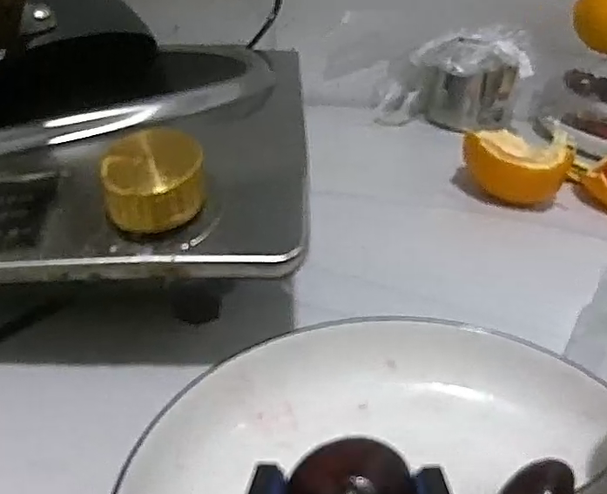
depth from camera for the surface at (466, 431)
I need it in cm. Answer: 18.4
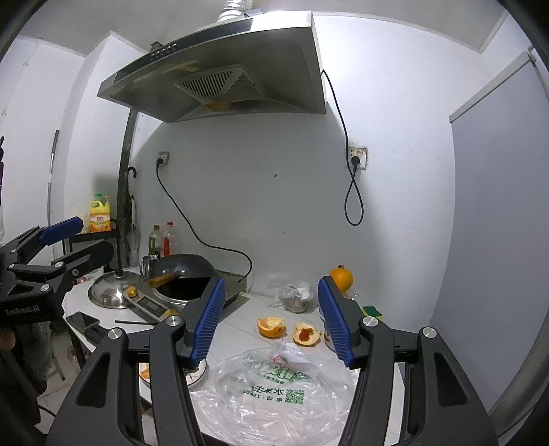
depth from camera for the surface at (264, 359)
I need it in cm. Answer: 44.7
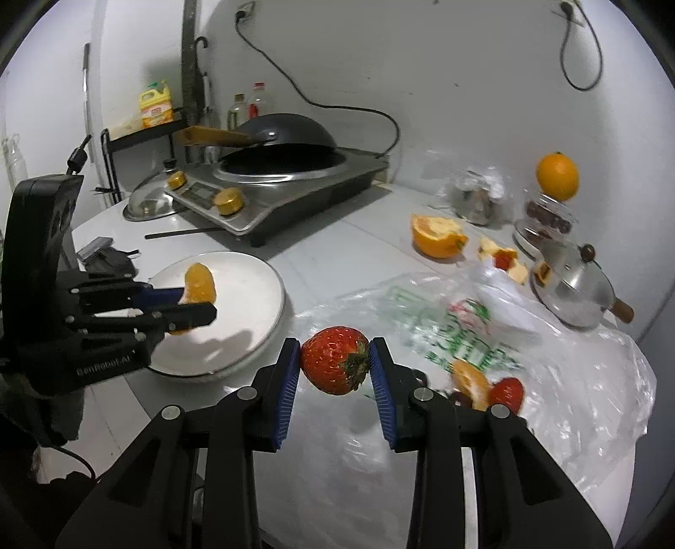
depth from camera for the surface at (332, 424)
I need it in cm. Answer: 18.7
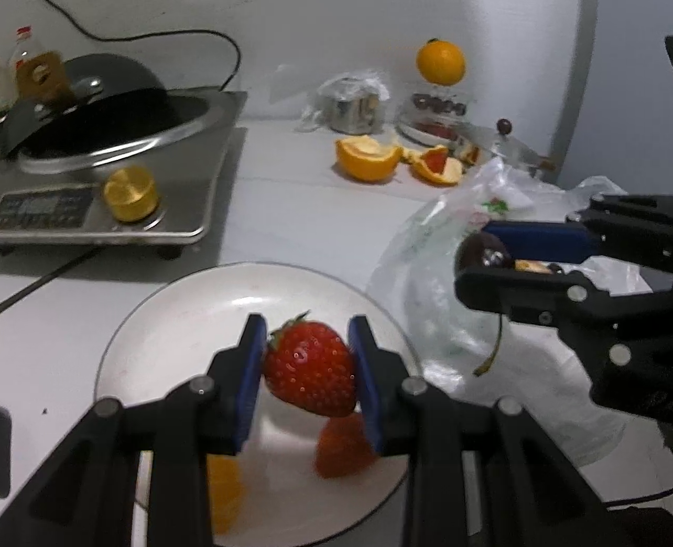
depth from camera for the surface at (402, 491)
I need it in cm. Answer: 14.8
